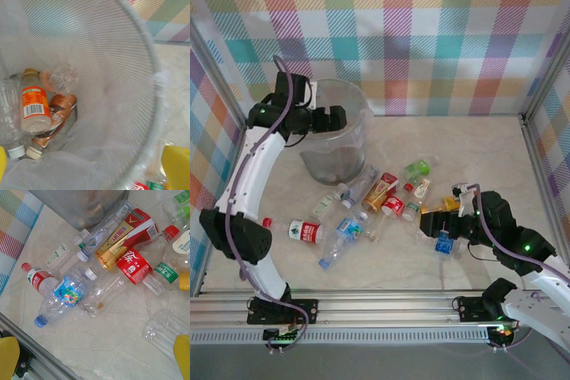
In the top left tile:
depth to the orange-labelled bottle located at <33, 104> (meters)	0.298
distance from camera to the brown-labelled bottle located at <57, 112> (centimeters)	35.1
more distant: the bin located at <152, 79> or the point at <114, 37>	point at <114, 37>
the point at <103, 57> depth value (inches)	9.6
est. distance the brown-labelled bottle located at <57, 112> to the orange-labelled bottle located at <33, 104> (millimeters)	66
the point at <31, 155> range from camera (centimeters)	32.6
